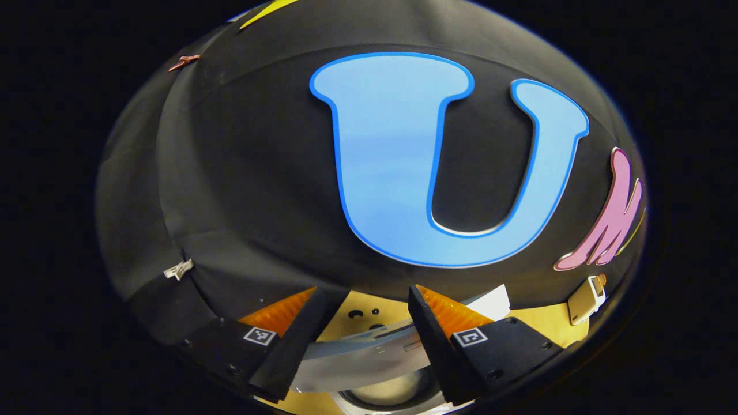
What is the depth separation between pixel (486,138) and pixel (284,163), the farther of the two? Answer in cm.
Answer:
approximately 7.9 cm
the camera and pixel (440,200) more than 7 cm apart? (yes/no)
Answer:
yes
distance from camera to pixel (228,238)? Answer in cm.
Answer:
approximately 34.4 cm
Pixel (472,234): less than 30 cm from camera? (yes/no)
Answer:
yes
